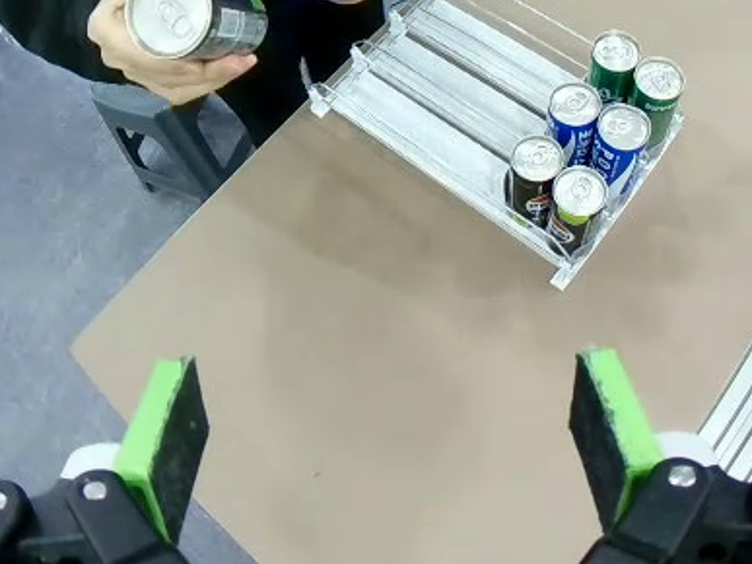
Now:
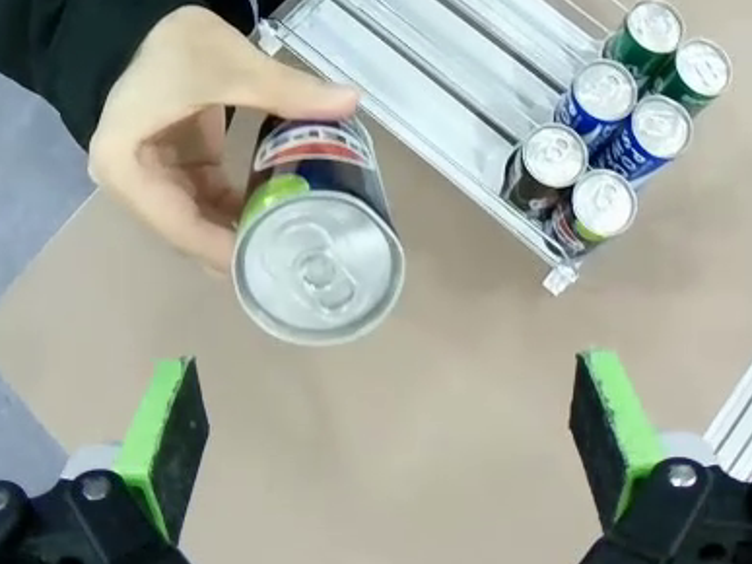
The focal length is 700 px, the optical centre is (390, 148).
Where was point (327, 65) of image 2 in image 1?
[365, 119]
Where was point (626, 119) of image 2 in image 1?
[593, 124]
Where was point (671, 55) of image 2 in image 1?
[630, 72]
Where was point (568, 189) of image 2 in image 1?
[548, 183]
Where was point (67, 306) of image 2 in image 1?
[151, 320]
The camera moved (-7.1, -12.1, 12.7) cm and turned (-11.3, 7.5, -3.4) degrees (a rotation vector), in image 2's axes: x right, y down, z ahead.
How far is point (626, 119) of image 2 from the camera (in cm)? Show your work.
In image 1: (593, 124)
Lens distortion: too large to triangulate
Estimated depth: about 53.5 cm
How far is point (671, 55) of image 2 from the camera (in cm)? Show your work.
In image 1: (630, 72)
Lens distortion: too large to triangulate
Estimated depth: about 55.1 cm
